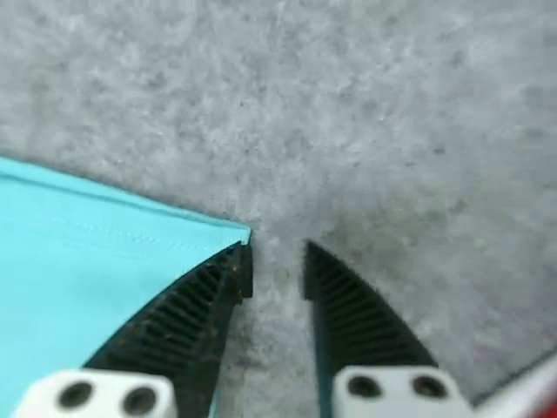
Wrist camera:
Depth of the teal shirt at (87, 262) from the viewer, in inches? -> 5.5 in
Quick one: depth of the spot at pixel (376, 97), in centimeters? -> 11.7 cm
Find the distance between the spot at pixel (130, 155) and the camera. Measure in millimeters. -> 127 mm
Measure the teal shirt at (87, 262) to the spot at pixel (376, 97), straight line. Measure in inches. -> 4.4 in
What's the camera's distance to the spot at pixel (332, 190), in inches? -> 5.1 in
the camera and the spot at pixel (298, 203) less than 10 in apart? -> Yes
